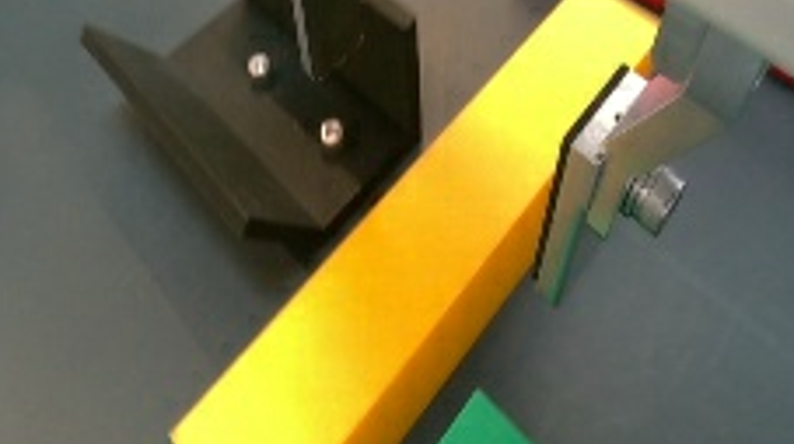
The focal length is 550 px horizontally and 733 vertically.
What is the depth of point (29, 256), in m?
0.230
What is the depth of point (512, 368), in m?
0.193
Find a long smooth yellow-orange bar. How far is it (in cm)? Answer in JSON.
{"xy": [292, 435], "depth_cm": 14.9}
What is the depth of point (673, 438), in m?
0.178
